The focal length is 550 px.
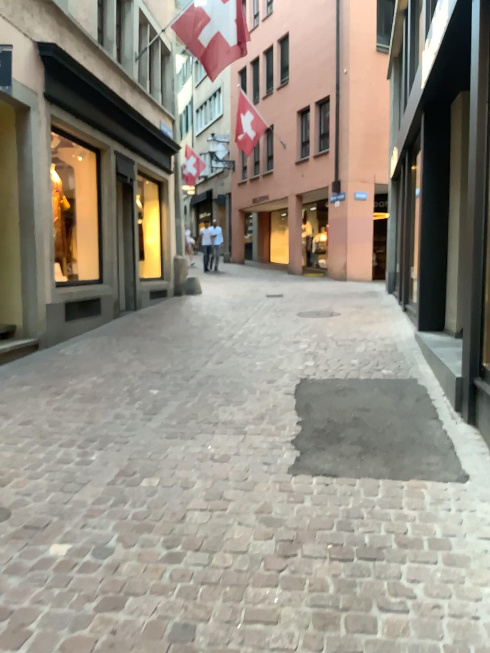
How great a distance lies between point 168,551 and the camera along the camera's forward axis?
2.27m

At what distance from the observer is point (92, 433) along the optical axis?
3.63m

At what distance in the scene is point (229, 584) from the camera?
2035mm

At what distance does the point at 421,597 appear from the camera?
193cm

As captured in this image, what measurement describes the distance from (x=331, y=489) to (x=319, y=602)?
867mm

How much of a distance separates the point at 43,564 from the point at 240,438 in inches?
59.5

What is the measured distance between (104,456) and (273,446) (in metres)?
1.01

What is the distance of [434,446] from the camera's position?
3.25 meters

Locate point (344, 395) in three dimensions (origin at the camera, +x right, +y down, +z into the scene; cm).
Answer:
(80, 60, 436)

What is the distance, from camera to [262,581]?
6.71 ft

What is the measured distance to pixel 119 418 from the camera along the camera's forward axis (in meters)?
3.93

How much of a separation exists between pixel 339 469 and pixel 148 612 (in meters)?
1.40

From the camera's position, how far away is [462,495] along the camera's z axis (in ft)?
8.72

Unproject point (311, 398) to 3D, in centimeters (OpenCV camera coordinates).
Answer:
(53, 62, 432)

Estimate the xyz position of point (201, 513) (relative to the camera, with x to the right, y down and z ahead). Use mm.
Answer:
(-199, 908, 2578)

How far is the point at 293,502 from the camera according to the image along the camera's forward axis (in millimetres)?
2646

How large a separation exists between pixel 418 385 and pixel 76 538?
10.0 feet
